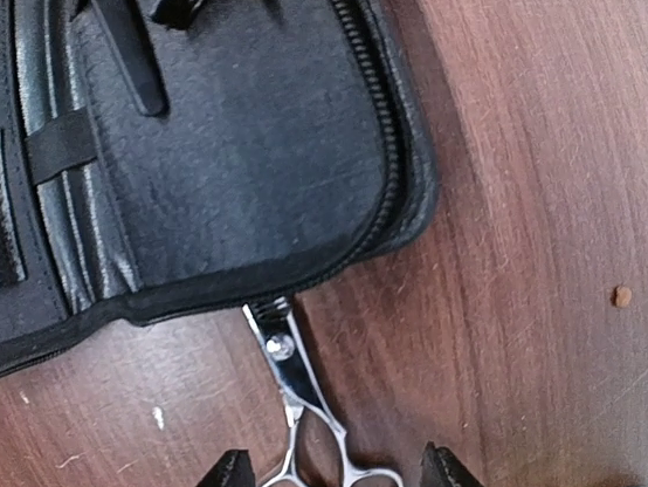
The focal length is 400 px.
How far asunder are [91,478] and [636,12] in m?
0.303

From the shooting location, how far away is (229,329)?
121 mm

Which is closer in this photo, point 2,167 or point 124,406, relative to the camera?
point 2,167

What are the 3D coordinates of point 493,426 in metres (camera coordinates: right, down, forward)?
(0.062, 0.067, 0.126)

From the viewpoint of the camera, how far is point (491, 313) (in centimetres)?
12.2

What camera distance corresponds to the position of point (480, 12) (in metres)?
0.112

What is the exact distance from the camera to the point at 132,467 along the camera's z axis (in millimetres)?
126

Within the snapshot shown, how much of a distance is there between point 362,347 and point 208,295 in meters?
0.050

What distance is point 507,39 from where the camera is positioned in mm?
113

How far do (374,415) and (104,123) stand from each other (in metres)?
0.129

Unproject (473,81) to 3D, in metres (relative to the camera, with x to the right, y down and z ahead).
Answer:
(0.048, -0.052, 0.114)

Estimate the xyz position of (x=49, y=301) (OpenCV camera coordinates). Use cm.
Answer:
(-9.1, 1.8, 10.9)

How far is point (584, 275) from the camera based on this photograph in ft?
0.397

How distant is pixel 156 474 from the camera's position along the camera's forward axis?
126 mm

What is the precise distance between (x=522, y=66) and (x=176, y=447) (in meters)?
0.182

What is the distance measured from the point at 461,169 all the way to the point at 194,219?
8.1cm

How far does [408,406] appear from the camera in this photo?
12.4 centimetres

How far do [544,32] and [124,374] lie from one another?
19.1cm

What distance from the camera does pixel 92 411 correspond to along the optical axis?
0.123 meters
